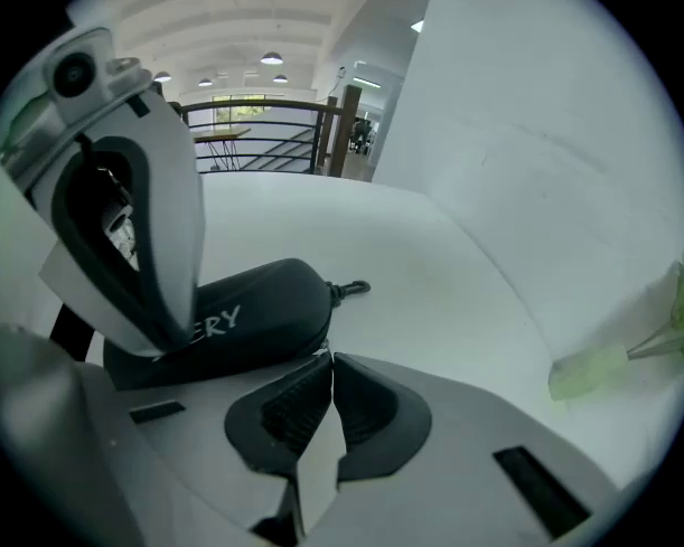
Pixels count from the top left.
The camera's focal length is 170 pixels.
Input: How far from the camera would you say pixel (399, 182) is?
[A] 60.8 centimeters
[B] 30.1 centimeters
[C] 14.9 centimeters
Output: A
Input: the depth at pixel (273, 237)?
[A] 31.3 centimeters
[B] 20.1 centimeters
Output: B
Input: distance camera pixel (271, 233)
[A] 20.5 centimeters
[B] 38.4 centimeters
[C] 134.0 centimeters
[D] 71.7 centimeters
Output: A
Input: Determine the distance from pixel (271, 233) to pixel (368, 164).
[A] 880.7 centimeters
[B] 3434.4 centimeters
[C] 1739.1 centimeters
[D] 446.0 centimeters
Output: D
